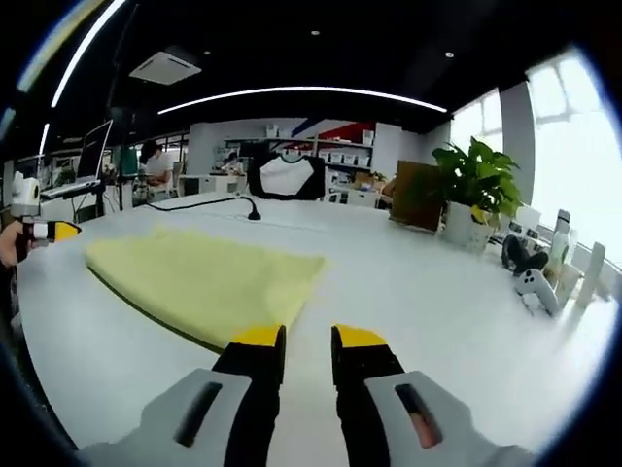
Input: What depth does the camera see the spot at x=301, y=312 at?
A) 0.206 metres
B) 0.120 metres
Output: A) 0.206 metres
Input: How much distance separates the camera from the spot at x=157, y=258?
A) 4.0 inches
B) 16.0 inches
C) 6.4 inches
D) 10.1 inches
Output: D) 10.1 inches
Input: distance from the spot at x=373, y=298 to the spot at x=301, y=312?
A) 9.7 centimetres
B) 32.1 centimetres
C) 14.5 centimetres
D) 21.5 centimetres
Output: A) 9.7 centimetres
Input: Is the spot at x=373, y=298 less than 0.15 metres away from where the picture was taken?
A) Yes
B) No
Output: B) No
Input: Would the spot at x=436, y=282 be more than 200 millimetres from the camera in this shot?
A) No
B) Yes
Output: B) Yes
